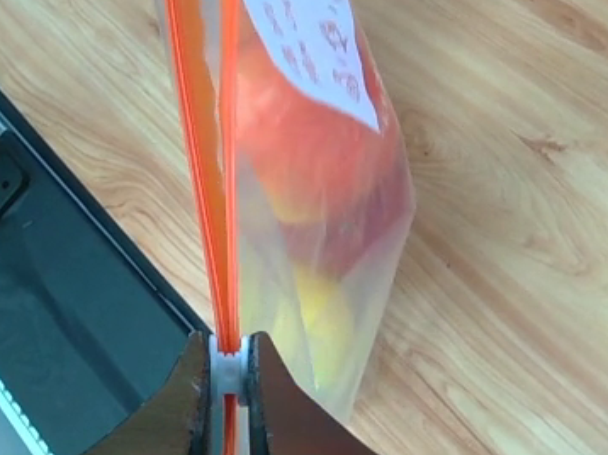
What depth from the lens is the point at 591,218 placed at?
1.144ft

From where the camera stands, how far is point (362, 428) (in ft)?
1.156

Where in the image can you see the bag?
(289,179)

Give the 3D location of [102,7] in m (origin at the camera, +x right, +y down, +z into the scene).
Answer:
(-0.147, -0.160, 0.473)

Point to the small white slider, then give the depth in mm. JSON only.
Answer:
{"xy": [230, 360], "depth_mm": 129}

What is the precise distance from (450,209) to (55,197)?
262mm

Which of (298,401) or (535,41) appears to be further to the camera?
(535,41)

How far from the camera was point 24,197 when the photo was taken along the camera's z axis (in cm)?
44.9

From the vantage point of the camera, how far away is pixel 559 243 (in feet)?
1.148

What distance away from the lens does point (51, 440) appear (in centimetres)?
39.5

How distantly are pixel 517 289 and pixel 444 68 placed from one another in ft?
0.435

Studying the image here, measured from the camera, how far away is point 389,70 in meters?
0.399

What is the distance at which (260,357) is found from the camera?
0.405ft

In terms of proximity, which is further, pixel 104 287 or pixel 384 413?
pixel 104 287

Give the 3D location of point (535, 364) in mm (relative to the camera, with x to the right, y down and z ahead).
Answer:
(115, 69, 338)

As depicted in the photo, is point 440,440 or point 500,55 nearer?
point 440,440

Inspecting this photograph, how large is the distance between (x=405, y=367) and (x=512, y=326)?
0.058 meters

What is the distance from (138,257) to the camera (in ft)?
1.366
